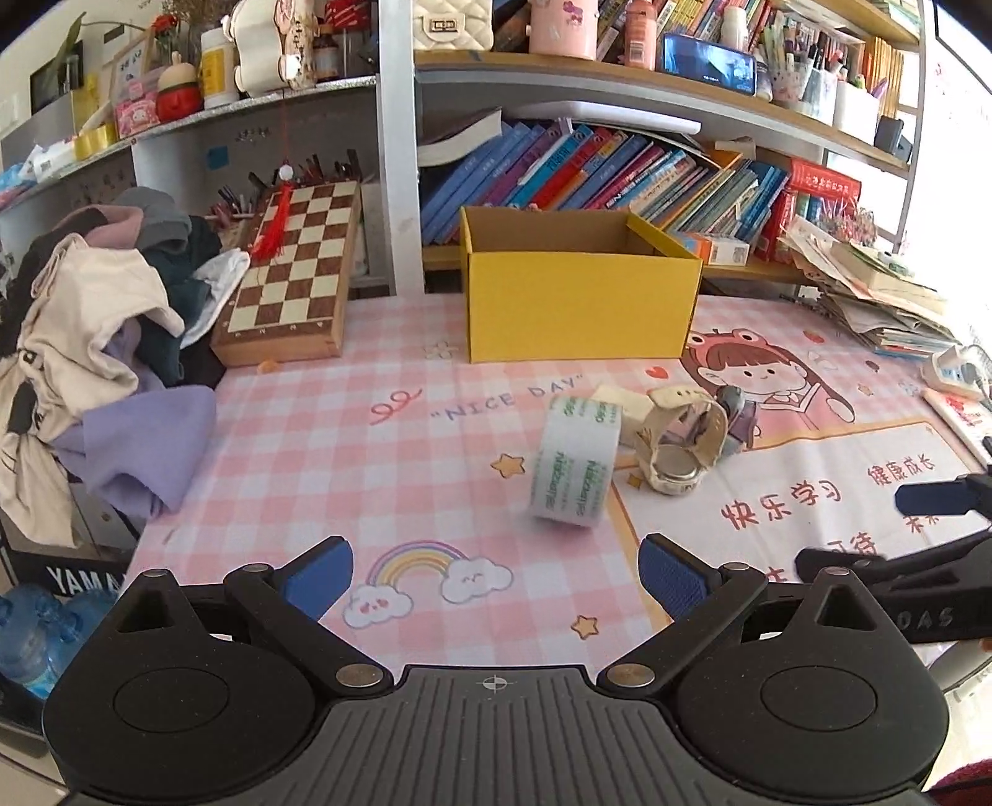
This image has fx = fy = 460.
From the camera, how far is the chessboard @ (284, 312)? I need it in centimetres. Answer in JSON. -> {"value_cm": 44.7}
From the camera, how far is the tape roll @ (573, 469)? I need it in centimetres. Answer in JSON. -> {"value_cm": 26.1}
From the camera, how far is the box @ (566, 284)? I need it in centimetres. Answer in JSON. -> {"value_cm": 41.9}
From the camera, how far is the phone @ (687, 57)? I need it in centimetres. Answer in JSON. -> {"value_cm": 44.8}
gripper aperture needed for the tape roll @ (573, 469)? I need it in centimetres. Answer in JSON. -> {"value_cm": 4.4}
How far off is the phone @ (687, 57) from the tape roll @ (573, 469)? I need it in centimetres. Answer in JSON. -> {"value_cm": 61.3}
